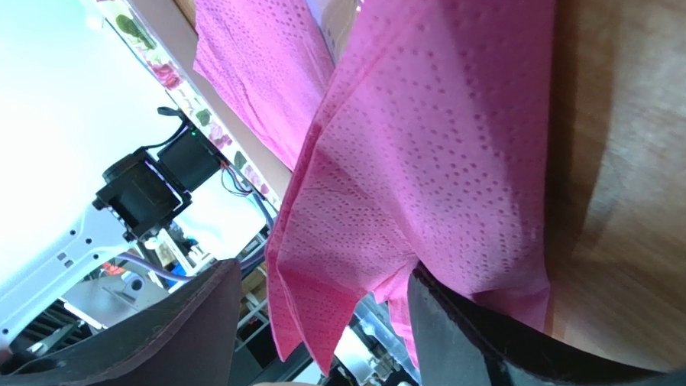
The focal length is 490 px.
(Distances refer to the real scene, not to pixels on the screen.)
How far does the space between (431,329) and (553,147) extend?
0.204ft

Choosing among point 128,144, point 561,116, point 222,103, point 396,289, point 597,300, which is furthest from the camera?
point 128,144

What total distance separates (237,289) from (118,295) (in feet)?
3.39

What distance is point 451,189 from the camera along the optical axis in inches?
3.15

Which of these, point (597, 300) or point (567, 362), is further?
point (597, 300)

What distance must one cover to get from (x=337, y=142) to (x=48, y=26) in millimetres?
790

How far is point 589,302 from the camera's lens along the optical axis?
0.09m

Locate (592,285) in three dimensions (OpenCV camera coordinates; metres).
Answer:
(0.044, 0.016, 0.087)

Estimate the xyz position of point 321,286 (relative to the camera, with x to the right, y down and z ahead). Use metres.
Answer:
(-0.007, 0.029, 0.150)

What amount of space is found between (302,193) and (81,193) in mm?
878

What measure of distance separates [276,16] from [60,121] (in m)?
0.82

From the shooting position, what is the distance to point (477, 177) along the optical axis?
7.4 centimetres

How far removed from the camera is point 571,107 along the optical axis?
0.194ft

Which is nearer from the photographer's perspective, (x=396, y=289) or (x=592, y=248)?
(x=592, y=248)

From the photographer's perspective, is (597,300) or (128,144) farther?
(128,144)

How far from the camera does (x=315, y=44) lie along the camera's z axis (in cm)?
10.3

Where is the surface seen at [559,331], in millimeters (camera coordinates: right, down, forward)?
(51, 33, 116)

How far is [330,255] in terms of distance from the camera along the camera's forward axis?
0.14 meters

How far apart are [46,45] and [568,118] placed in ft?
2.76

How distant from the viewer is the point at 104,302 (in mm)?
1006

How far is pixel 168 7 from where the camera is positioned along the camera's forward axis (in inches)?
8.18

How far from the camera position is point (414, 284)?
134 mm

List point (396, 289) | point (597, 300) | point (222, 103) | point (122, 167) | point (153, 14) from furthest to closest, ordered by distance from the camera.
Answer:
point (122, 167), point (222, 103), point (153, 14), point (396, 289), point (597, 300)
